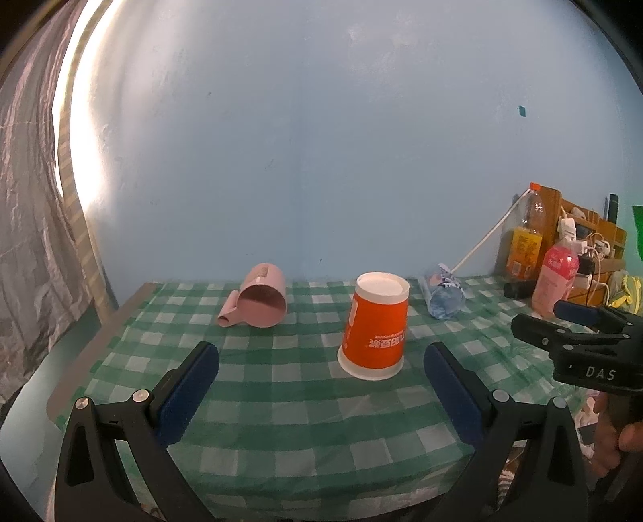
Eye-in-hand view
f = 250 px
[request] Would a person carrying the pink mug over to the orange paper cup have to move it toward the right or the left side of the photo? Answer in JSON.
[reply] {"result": "right"}
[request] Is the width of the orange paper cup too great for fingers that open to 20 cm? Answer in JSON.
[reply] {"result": false}
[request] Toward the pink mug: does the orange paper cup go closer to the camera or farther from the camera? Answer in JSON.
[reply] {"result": "farther"}
